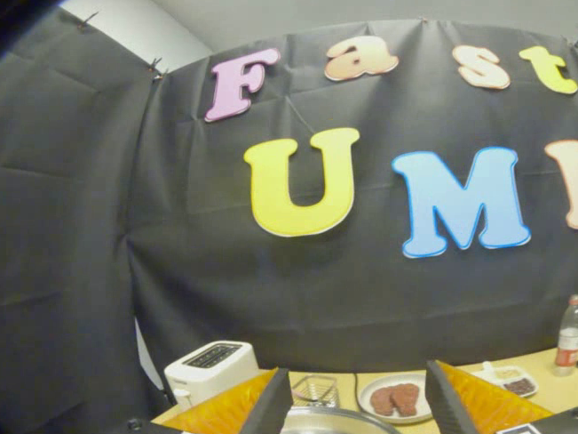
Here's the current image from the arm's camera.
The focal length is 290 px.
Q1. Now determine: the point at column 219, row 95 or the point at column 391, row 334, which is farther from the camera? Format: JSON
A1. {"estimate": "point at column 219, row 95"}

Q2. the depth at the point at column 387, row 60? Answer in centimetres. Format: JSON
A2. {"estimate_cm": 84.8}

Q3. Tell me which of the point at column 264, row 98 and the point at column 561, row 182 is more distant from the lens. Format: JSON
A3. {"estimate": "point at column 264, row 98"}

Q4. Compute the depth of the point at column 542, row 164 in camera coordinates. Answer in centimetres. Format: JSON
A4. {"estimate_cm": 60.9}

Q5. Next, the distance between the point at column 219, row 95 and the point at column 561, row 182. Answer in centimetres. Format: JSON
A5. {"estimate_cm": 130.7}

